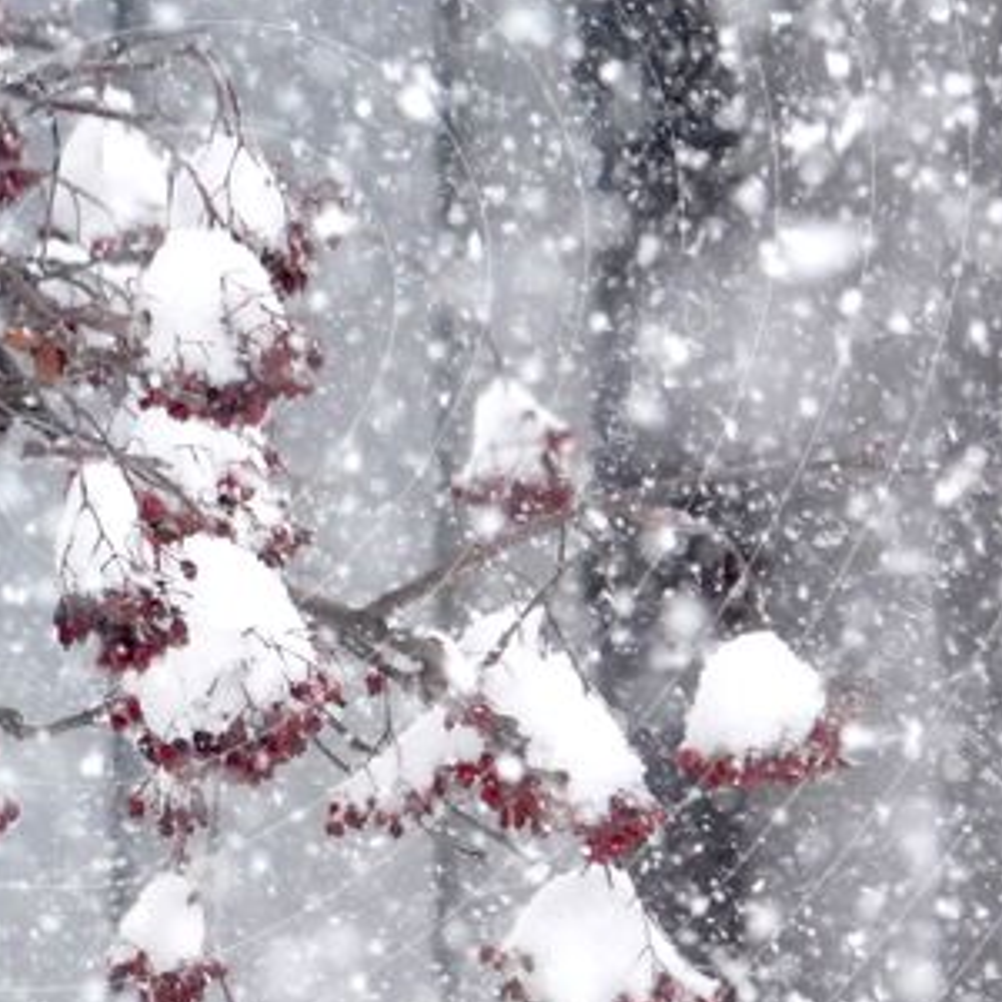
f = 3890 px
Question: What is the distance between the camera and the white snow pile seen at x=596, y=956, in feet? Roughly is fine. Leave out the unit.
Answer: 6

